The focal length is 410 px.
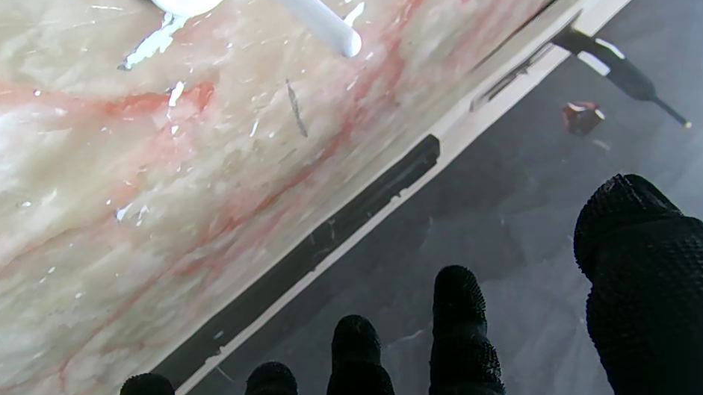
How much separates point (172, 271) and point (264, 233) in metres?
0.14

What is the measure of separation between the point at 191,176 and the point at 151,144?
0.06 m

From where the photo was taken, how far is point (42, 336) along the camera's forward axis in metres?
0.34

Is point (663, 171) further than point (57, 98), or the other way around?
point (663, 171)

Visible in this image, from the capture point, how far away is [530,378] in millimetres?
516

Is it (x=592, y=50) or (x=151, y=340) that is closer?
(x=151, y=340)

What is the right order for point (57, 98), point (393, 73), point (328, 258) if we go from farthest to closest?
1. point (328, 258)
2. point (393, 73)
3. point (57, 98)

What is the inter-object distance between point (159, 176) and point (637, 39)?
2.574 ft

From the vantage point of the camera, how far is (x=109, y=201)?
27.9cm

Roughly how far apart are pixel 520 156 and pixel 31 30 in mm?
600

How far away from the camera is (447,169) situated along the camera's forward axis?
0.63 m

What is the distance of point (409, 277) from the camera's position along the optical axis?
0.57 m

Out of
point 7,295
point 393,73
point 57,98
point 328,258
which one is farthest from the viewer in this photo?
point 328,258

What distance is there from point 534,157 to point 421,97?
0.20 meters

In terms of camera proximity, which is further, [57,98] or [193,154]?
[193,154]

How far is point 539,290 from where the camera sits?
555mm

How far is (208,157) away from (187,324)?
332mm

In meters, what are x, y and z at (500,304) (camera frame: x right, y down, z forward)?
(0.209, 0.149, 0.552)

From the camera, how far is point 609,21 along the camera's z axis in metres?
0.71

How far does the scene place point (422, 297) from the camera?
56.2cm

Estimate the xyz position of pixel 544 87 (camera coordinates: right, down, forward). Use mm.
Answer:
(319, -180, 670)

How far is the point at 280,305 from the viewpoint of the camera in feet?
1.89

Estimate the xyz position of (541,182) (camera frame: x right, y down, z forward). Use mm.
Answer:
(290, -22, 611)
